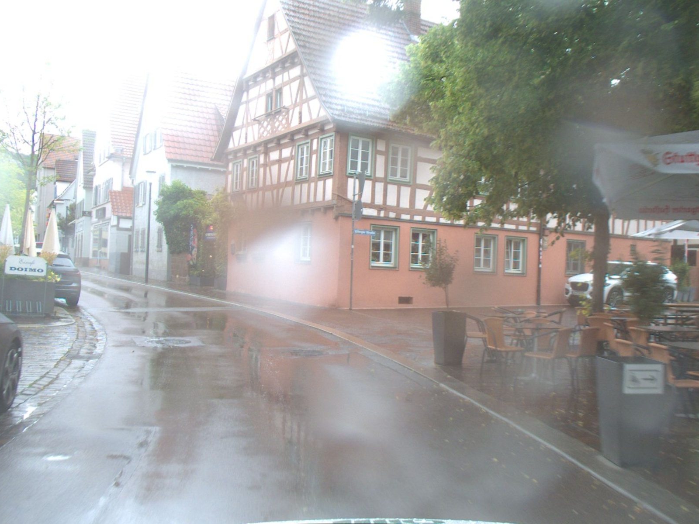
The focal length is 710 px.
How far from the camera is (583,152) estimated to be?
12338mm

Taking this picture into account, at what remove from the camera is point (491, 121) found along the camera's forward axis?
1013cm

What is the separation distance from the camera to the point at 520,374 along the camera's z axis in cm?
949

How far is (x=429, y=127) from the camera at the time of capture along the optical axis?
13837 millimetres

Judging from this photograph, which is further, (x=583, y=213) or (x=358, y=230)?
(x=358, y=230)

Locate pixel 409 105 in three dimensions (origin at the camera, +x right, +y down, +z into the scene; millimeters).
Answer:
(1216, -3041, 14392)

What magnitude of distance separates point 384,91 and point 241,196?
43.4ft

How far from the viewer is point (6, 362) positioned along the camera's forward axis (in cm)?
677

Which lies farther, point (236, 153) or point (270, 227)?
point (236, 153)

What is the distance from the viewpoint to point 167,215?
32867 mm

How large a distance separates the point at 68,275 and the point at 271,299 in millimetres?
7069

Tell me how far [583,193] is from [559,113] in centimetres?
180

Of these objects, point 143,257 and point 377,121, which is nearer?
point 377,121

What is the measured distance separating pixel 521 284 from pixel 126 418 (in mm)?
20220

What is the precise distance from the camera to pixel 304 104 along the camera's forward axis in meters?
23.1

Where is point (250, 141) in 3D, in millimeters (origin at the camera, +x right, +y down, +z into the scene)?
(-3715, -4351, 26620)

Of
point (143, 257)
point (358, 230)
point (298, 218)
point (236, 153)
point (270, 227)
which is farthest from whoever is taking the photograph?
point (143, 257)

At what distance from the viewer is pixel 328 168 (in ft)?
72.1

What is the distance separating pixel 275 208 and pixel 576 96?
53.2 feet

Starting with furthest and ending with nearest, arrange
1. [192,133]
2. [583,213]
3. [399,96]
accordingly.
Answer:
[192,133], [399,96], [583,213]

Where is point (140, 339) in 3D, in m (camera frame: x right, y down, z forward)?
(-3.79, 1.35, 12.84)

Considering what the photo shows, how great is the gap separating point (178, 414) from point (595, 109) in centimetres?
801

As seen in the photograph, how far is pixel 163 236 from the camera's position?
3620 centimetres
